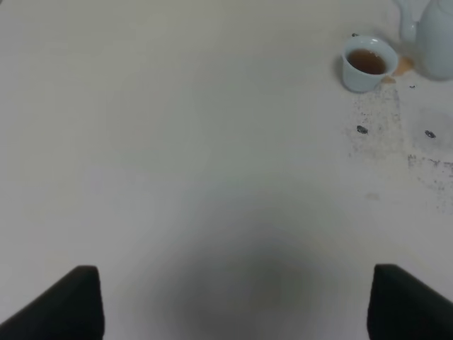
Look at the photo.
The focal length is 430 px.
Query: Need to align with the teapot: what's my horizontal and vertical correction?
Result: right by 216 millimetres; up by 24 millimetres
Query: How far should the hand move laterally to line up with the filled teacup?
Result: right by 149 millimetres
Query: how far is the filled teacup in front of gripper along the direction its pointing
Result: 378 millimetres
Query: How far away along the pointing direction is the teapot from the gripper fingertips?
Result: 379 millimetres
